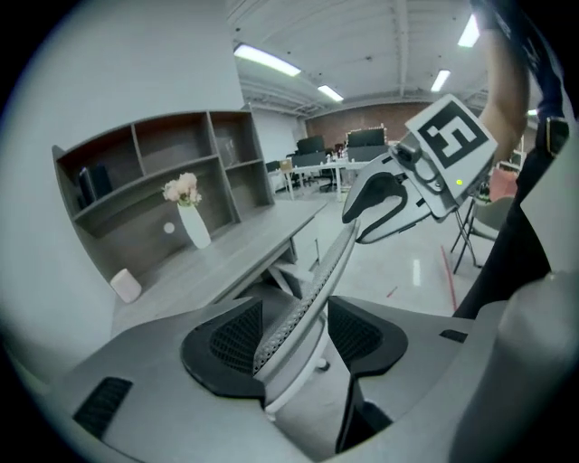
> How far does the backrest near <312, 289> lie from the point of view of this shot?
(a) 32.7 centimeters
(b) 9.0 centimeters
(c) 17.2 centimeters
b
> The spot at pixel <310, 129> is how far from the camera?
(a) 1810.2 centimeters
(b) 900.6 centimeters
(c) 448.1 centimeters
c
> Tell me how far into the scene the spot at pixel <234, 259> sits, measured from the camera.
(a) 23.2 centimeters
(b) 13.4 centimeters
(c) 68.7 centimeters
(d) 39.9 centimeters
d
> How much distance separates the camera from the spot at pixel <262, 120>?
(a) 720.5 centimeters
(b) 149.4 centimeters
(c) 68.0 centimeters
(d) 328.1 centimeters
d
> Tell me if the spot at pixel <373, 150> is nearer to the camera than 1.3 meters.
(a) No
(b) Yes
a
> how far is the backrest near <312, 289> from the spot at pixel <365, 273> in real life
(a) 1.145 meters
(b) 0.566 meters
a
